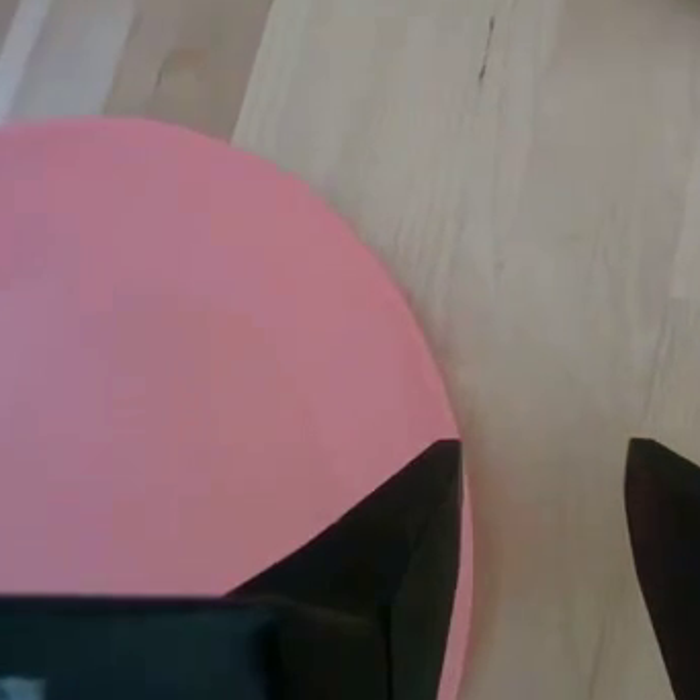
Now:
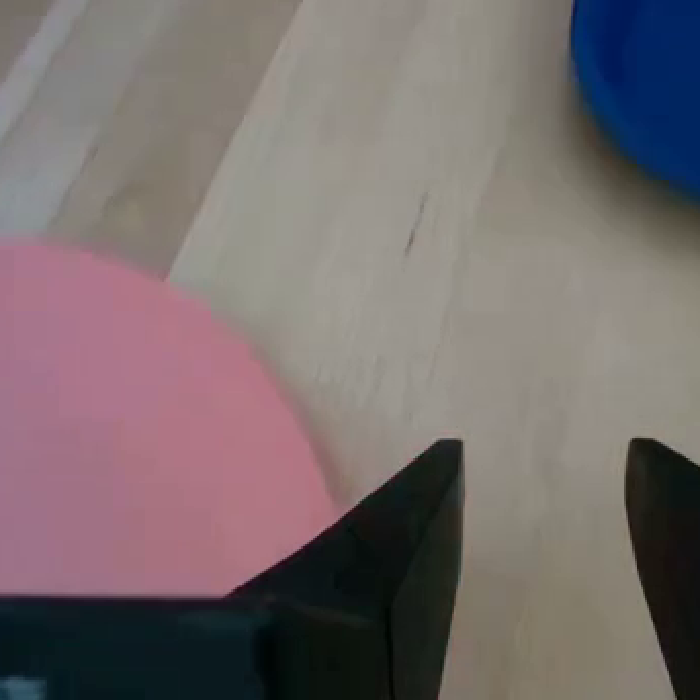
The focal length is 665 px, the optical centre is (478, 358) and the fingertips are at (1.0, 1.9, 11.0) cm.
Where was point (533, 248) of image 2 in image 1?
[617, 66]
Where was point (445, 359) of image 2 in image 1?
[528, 201]
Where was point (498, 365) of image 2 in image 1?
[586, 202]
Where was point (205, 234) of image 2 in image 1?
[262, 94]
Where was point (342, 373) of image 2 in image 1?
[423, 225]
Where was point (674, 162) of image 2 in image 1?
out of view
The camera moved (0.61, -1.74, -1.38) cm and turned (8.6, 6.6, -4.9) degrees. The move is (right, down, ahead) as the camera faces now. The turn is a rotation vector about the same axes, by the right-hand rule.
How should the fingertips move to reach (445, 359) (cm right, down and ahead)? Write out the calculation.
Match in image 1: (528, 201)
Lens distortion: small
Corrected for the turn = (528, 201) rotated by (-8.6, -6.6, 4.9) degrees = (460, 305)
Parallax in y = 305 - 359 = -54 px
Pixels from centre = 305 - 358 = -53 px
Depth = (focal length * move down - pixels from centre * move ahead) / parallax = (665 * (-1.74) - (-53) * (-1.38)) / (-54) = (-1157.1 - 73.14) / (-54) = -1230.24 / (-54) = 22.8 cm
Right of the camera = (x - centre x) * depth / focal length = (445 - 478) * 22.8 / 665 = -1.1 cm
Down from the camera = (y - centre y) * depth / focal length = (359 - 358) * 22.8 / 665 = 0.0 cm
From the fingertips = (right, down, depth) - fingertips = (-1.1, 0.0, 22.8) - (1.0, 1.9, 11.0) = (-2.1, -1.9, 11.8) cm
Between the fingers? no
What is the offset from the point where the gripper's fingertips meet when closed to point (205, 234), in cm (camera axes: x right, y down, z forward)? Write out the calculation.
Match in image 1: (262, 94)
Lens distortion: small
Corrected for the turn = (262, 94) rotated by (-8.6, -6.6, 4.9) degrees = (206, 175)
Parallax in y = 175 - 234 = -59 px
Pixels from centre = 175 - 358 = -183 px
Depth = (focal length * move down - pixels from centre * move ahead) / parallax = (665 * (-1.74) - (-183) * (-1.38)) / (-59) = (-1157.1 - 252.54) / (-59) = -1409.64 / (-59) = 23.9 cm
Right of the camera = (x - centre x) * depth / focal length = (205 - 478) * 23.9 / 665 = -9.8 cm
Down from the camera = (y - centre y) * depth / focal length = (234 - 358) * 23.9 / 665 = -4.5 cm
From the fingertips = (right, down, depth) - fingertips = (-9.8, -4.5, 23.9) - (1.0, 1.9, 11.0) = (-10.8, -6.4, 12.9) cm
Between the fingers? no
